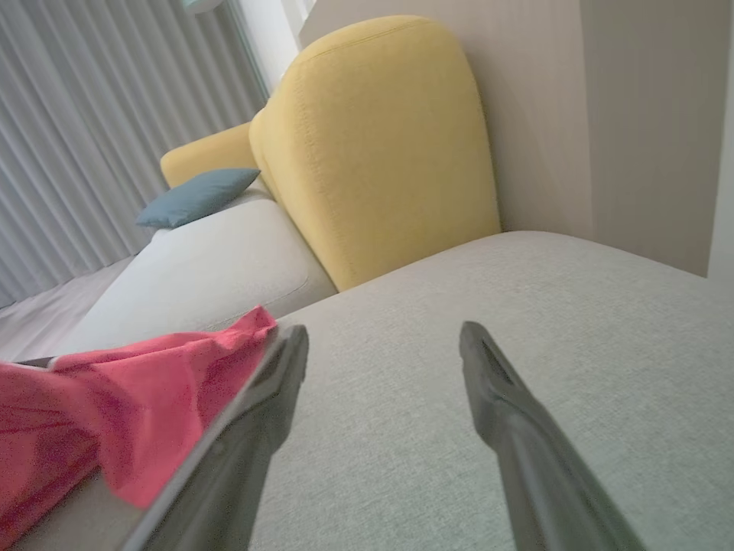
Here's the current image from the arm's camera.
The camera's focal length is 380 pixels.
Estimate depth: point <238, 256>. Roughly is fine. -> Around 0.9 m
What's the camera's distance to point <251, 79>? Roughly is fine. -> Around 3.4 m
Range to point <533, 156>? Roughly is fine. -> Around 0.6 m
